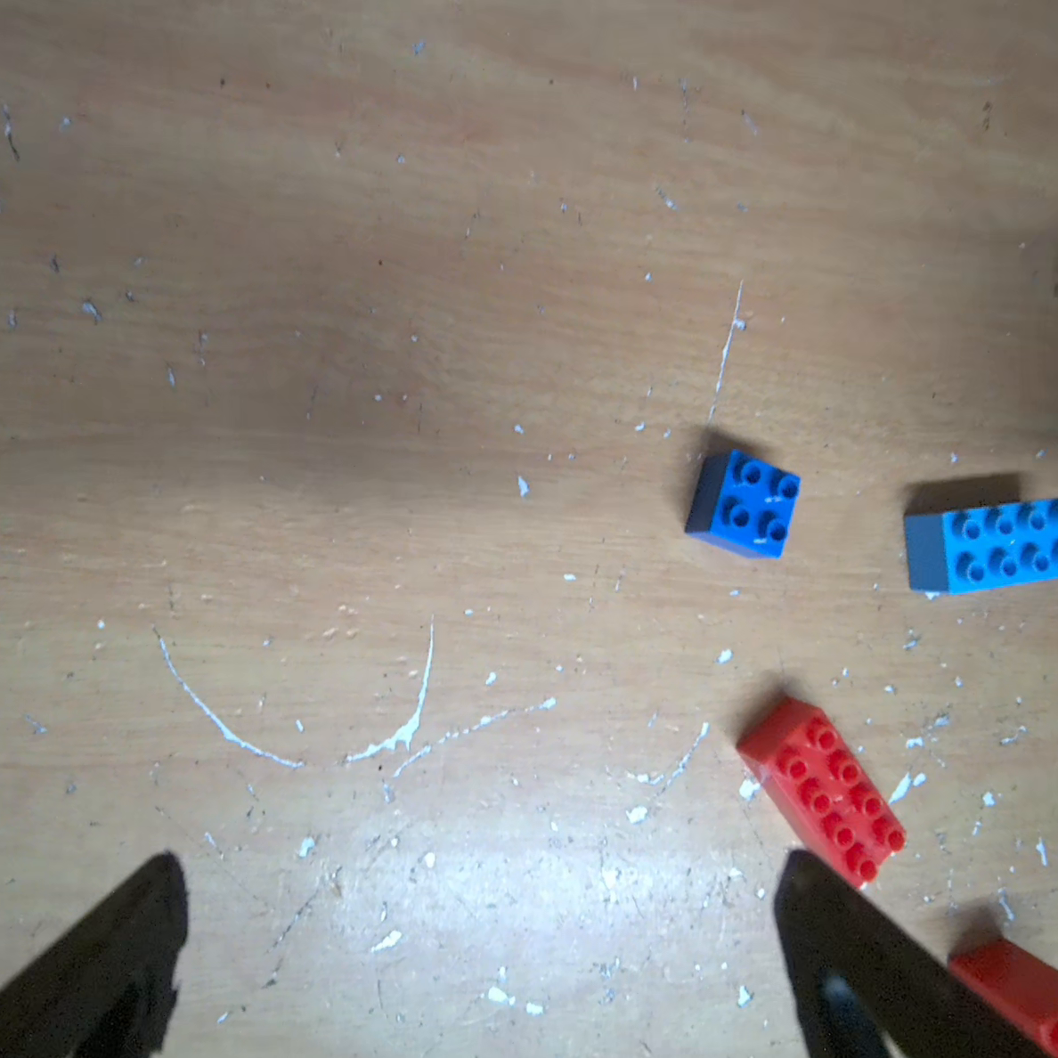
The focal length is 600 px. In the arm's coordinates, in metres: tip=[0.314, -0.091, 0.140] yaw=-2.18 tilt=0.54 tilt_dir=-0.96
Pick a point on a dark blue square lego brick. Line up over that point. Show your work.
Dark blue square lego brick: pixel (747, 495)
Where the gripper would land: (387, 692)
Offset right in the image ~ 0.139 m
Offset up in the image ~ 0.070 m
Image right, in the arm's axes = (cos(yaw), sin(yaw)) = (cos(-2.18), sin(-2.18)) = (-0.572, -0.820)
Image up, in the arm's axes = (-sin(yaw), cos(yaw)) = (0.820, -0.572)
Move = offset right * image right + offset up * image up = 0.139 * (-0.572, -0.820) + 0.070 * (0.820, -0.572) = (-0.022, -0.154) m
Goal = tip + move = (0.314, -0.091) + (-0.022, -0.154) = (0.292, -0.245) m
Distance to move = sqrt((-0.022)**2 + (-0.154)**2) = 0.156 m
Lined up already (within 0.02 m)? 0.156 >= 0.02, so no
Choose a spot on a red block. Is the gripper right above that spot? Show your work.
Red block: pixel (795, 754)
Where the gripper would land: (387, 692)
Offset right in the image ~ 0.157 m
Offset up in the image ~ -0.024 m
Image right, in the arm's axes = (cos(yaw), sin(yaw)) = (cos(-2.18), sin(-2.18)) = (-0.572, -0.820)
Image up, in the arm's axes = (-sin(yaw), cos(yaw)) = (0.820, -0.572)
Move = offset right * image right + offset up * image up = 0.157 * (-0.572, -0.820) + (-0.024) * (0.820, -0.572) = (-0.109, -0.115) m
Goal = tip + move = (0.314, -0.091) + (-0.109, -0.115) = (0.205, -0.206) m
Distance to move = sqrt((-0.109)**2 + (-0.115)**2) = 0.158 m
Lined up (within 0.02 m)? 0.158 >= 0.02, so no
